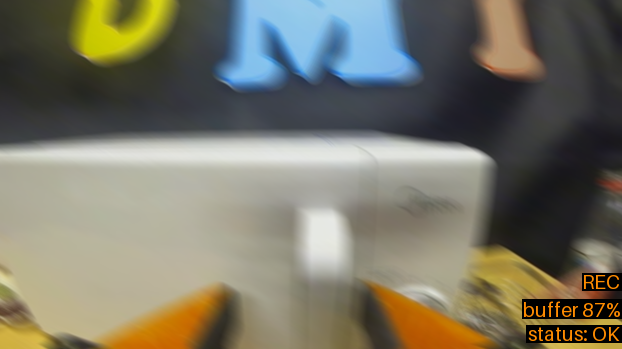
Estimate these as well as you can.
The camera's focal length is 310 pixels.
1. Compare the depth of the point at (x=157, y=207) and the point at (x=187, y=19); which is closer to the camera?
the point at (x=157, y=207)
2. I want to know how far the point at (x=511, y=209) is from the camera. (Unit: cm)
47.4 cm
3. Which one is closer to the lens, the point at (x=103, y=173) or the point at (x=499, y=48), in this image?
the point at (x=103, y=173)
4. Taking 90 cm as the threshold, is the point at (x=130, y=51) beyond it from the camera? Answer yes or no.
no
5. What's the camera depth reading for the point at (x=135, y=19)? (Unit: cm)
49.7 cm
